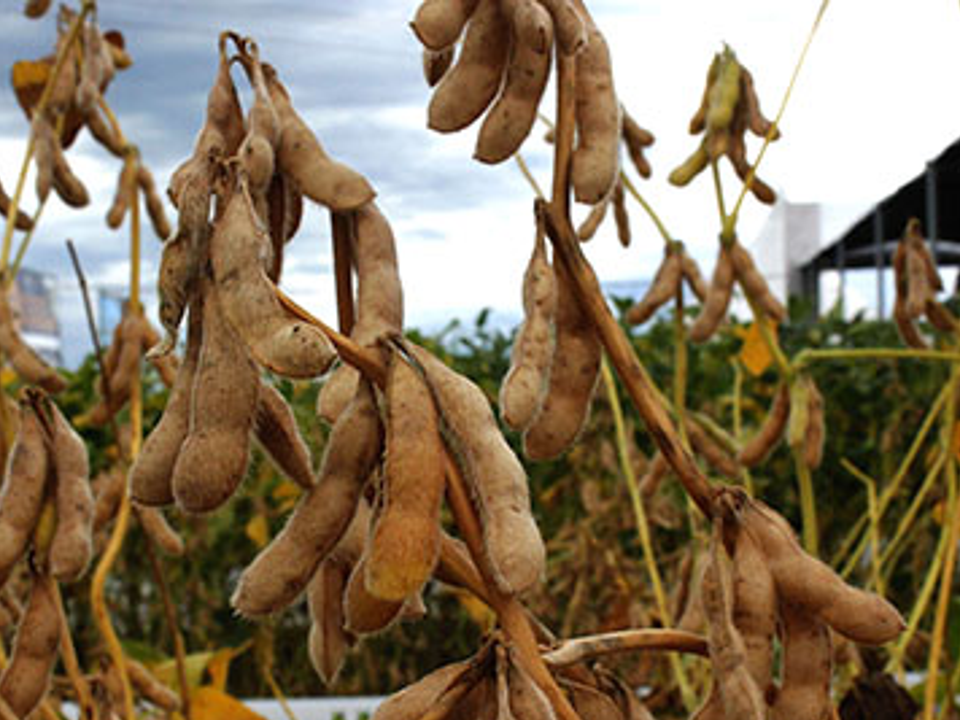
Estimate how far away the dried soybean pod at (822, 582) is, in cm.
55.9
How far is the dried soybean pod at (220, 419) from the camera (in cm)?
46.5
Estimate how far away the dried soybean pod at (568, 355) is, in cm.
57.3
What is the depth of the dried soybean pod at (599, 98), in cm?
56.5
